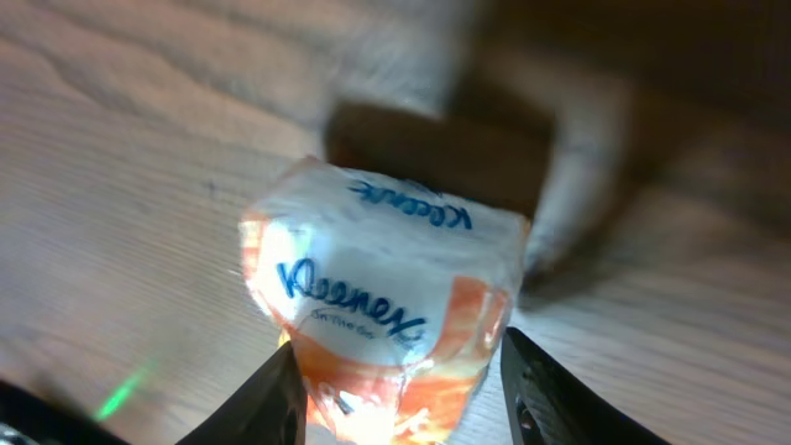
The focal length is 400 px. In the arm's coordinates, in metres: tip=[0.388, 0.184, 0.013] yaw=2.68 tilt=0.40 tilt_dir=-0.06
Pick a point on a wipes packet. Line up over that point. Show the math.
Wipes packet: pixel (383, 258)
Spot straight below the gripper: (391, 367)
Offset right in the picture ~ 0.000 m
Offset up in the picture ~ 0.036 m
Picture right, in the arm's axes = (cos(yaw), sin(yaw)) = (cos(2.68), sin(2.68)) = (-0.895, 0.445)
Picture up, in the arm's axes = (-sin(yaw), cos(yaw)) = (-0.445, -0.895)
Move = offset right * picture right + offset up * picture up = 0.000 * (-0.895, 0.445) + 0.036 * (-0.445, -0.895) = (-0.016, -0.032) m
New position = tip + move = (0.388, 0.184) + (-0.016, -0.032) = (0.372, 0.152) m
Length of the move = sqrt((-0.016)**2 + (-0.032)**2) = 0.036 m
Lined up already (within 0.02 m)? 0.036 >= 0.02, so no
